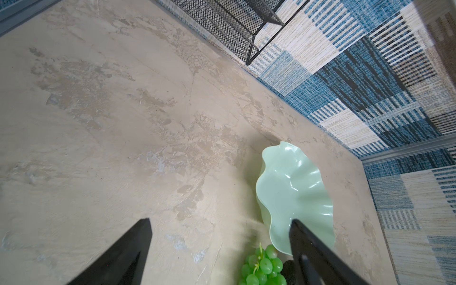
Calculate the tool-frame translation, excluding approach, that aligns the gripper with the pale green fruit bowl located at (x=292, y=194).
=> 18.6 centimetres to the right, then 21.0 centimetres down
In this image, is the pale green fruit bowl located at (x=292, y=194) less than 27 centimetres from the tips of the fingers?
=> no
